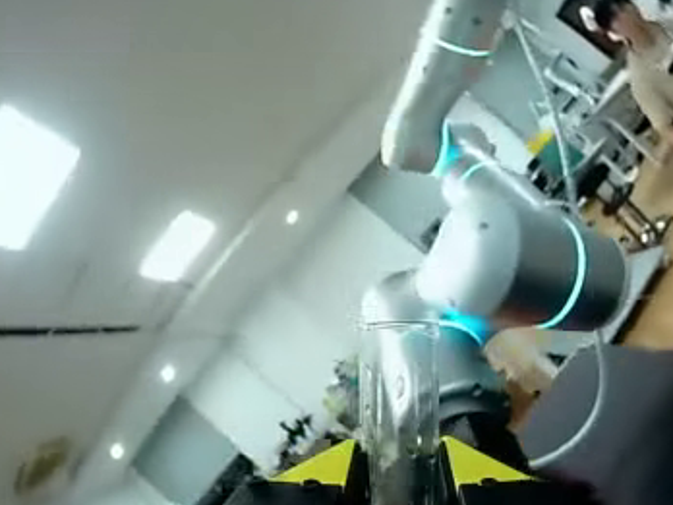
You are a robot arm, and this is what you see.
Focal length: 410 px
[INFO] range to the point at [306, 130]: 3.7 m.
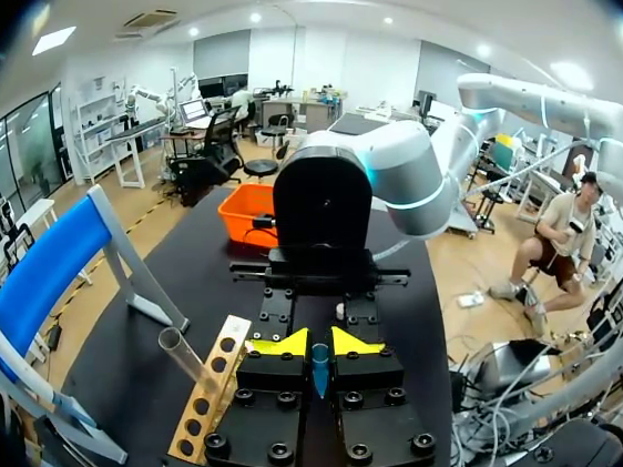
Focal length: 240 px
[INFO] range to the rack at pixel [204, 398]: 0.2 m.
